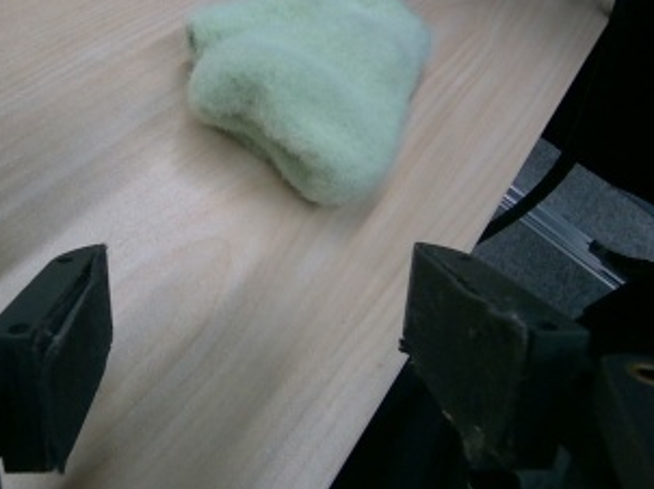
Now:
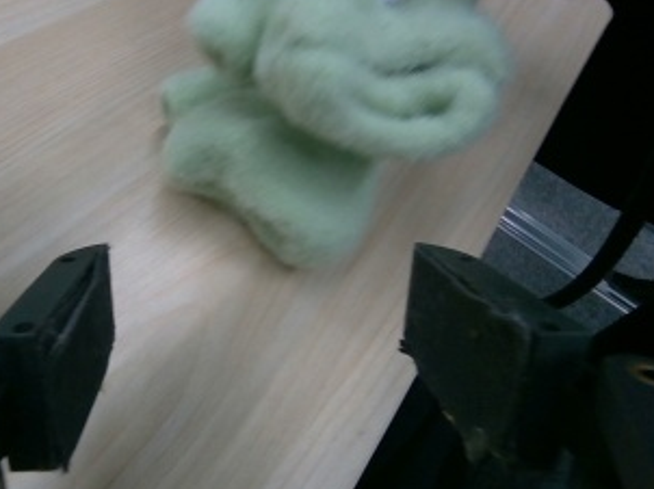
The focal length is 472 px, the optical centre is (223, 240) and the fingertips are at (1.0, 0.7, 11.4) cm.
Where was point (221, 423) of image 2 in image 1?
[245, 350]
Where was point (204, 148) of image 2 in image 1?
[234, 76]
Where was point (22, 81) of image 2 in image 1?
[42, 9]
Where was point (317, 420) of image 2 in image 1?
[338, 351]
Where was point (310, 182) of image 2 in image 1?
[339, 115]
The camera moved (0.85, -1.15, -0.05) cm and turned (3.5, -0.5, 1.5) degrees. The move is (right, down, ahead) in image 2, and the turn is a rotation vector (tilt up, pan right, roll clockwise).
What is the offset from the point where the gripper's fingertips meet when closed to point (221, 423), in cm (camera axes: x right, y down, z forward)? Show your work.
Same point in image 1: (245, 350)
Lens distortion: small
With the camera's turn undone = (245, 350) rotated by (-3.5, 0.5, -1.5) degrees = (253, 380)
Disparity in y = 380 − 423 = -43 px
Pixels from centre = 380 − 240 = 140 px
Depth = (focal length × move down − pixels from centre × move ahead) / disparity = (472 × (-1.15) − 140 × (-0.05)) / (-43) = (-542.8 − (-7)) / (-43) = -535.8 / (-43) = 12.5 cm
Right of the camera = (x − centre x) × depth / focal length = (221 − 223) × 12.5 / 472 = -0.1 cm
Down from the camera = (y − centre y) × depth / focal length = (423 − 240) × 12.5 / 472 = 4.8 cm
Offset = (right, down, depth) − fingertips = (-0.1, 4.8, 12.5) − (1.0, 0.7, 11.4) = (-1.1, 4.1, 1.1) cm
Would closing now pinch that exact spot? no
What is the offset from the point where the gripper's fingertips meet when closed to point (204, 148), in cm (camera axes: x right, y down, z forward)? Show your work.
Same point in image 1: (234, 76)
Lens distortion: small
With the camera's turn undone = (234, 76) rotated by (-3.5, 0.5, -1.5) degrees = (234, 107)
Disparity in y = 107 − 148 = -41 px
Pixels from centre = 107 − 240 = -133 px
Depth = (focal length × move down − pixels from centre × move ahead) / disparity = (472 × (-1.15) − (-133) × (-0.05)) / (-41) = (-542.8 − 6.65) / (-41) = -549.45 / (-41) = 13.4 cm
Right of the camera = (x − centre x) × depth / focal length = (204 − 223) × 13.4 / 472 = -0.5 cm
Down from the camera = (y − centre y) × depth / focal length = (148 − 240) × 13.4 / 472 = -2.6 cm
Offset = (right, down, depth) − fingertips = (-0.5, -2.6, 13.4) − (1.0, 0.7, 11.4) = (-1.5, -3.3, 2.0) cm
Would closing now pinch that exact spot? no
